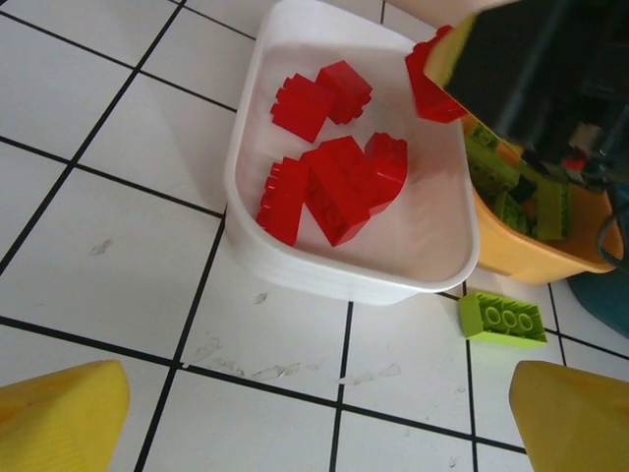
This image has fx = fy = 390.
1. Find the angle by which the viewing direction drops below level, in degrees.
about 53°
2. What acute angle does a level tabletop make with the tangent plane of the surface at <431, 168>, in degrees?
about 88°
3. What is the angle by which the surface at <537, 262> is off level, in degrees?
about 76°
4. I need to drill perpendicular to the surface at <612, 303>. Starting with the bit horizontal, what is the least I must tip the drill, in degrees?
about 4°
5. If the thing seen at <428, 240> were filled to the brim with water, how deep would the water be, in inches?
about 2.6 inches
